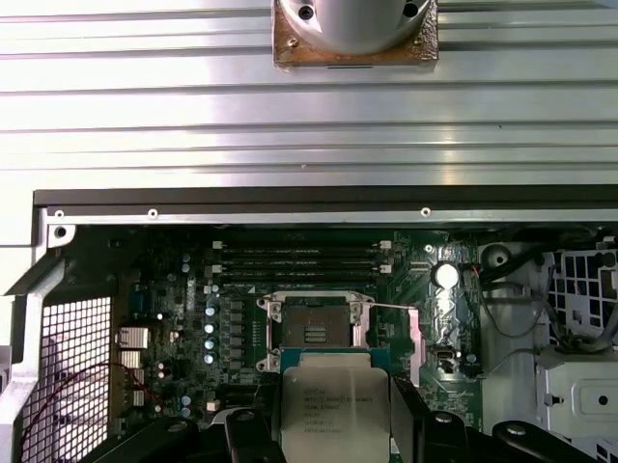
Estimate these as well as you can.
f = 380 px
Q: what is distance of pixel (233, 401) to the camera
(A) 0.219 metres (B) 0.146 metres (C) 0.328 metres
A: C
Q: Which one is more distant from the lens: pixel (215, 404) or pixel (395, 423)?
(A) pixel (215, 404) (B) pixel (395, 423)
A: A
Q: How far is pixel (178, 204) from where the picture was taken?
(A) 0.688 metres (B) 0.365 metres (C) 0.194 metres
A: C
Q: Depth reading at pixel (313, 90)?
(A) 0.374 metres (B) 0.215 metres
A: A
Q: Checking: how far is pixel (513, 443) from my camera right now?
(A) 0.049 metres (B) 0.099 metres
A: B
Q: Tell me if pixel (292, 236) is nearer to the camera than 0.2 metres.
(A) Yes (B) No
A: B
Q: Between pixel (178, 204) and pixel (513, 443), how far is it?
(A) 0.327 metres (B) 0.168 metres
A: B
